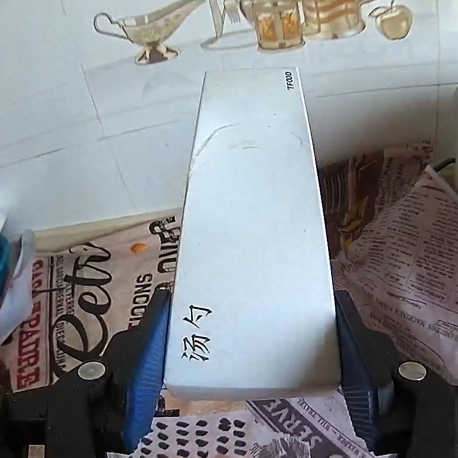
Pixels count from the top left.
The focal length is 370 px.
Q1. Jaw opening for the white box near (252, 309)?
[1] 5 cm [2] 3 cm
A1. 1

